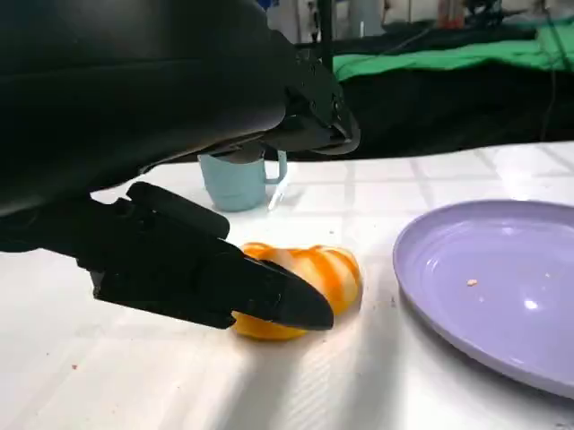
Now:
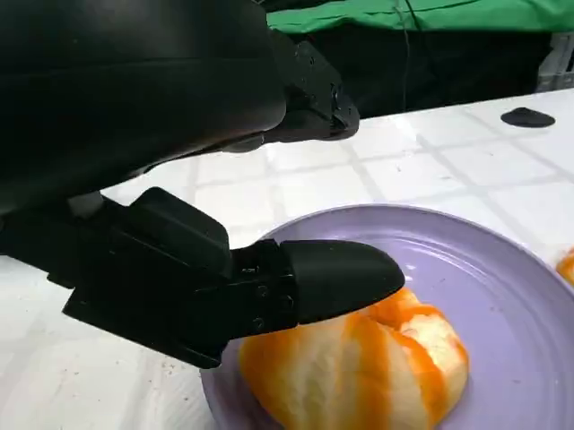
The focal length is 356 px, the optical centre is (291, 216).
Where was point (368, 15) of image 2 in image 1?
[515, 56]
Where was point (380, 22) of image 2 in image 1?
[528, 62]
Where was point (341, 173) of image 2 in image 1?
[488, 184]
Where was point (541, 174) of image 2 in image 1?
out of view
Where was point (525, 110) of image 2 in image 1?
out of view
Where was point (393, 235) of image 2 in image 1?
[550, 228]
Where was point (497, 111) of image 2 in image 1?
out of view
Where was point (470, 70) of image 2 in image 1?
out of view
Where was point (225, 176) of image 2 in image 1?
[379, 178]
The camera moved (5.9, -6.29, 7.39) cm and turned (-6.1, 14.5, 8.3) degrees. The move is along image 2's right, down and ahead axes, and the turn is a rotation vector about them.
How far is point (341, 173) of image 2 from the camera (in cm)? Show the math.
In image 1: (488, 184)
Lens distortion: small
Corrected for the turn = (488, 184) rotated by (6.1, -14.5, -8.3) degrees = (377, 130)
Parallax in y = 130 - 173 = -43 px
Pixels from centre = 130 - 216 = -86 px
Depth = (focal length * move down - pixels from centre * move ahead) / parallax = (356 * (-6.29) - (-86) * 7.39) / (-43) = (-2239.24 - (-635.54)) / (-43) = -1603.7 / (-43) = 37.3 cm
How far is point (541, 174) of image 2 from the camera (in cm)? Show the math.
In image 1: out of view, so can't triangulate
Estimated depth ≈ 33.6 cm
